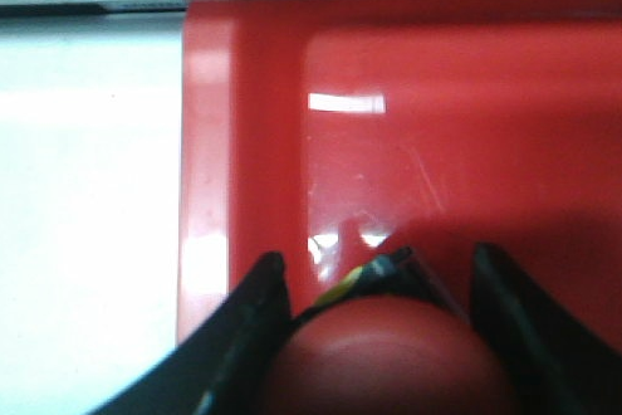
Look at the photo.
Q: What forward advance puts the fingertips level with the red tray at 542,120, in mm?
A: Around 57 millimeters forward.
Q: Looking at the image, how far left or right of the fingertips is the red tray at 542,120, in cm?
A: 4.3 centimeters to the right.
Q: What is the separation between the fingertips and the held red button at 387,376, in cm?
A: It's 3.3 centimeters.
